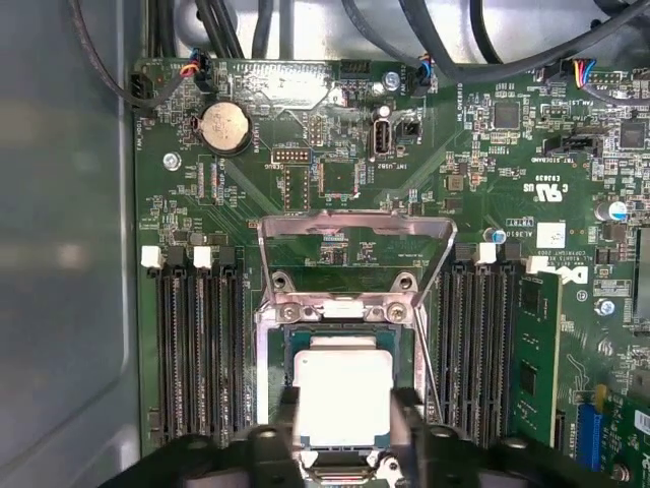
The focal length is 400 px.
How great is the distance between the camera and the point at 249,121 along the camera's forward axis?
17.3 cm

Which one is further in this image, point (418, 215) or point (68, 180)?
point (418, 215)

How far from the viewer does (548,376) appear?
155mm

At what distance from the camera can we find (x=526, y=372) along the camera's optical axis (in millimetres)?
170

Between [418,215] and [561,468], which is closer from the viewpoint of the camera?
[561,468]

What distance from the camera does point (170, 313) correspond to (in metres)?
0.178

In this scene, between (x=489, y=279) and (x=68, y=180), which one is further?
(x=489, y=279)

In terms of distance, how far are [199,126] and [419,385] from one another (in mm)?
151

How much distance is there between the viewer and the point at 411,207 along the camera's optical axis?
18.1 cm

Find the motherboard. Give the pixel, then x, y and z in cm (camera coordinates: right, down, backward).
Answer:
[489,153], at (7.5, -4.4, -18.0)

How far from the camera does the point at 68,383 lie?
0.133m

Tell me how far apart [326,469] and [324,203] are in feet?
0.397

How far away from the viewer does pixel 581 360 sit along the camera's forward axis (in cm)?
18.8

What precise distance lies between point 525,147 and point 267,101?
0.385 feet

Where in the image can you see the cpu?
(342,391)

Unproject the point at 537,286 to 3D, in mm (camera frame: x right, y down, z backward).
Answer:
(87, 15, -163)

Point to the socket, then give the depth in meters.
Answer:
(266,337), 0.180 meters

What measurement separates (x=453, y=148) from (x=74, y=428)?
18.4cm

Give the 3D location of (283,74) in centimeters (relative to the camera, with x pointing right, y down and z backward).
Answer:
(-1.7, -7.7, -17.5)

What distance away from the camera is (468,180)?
7.12 inches
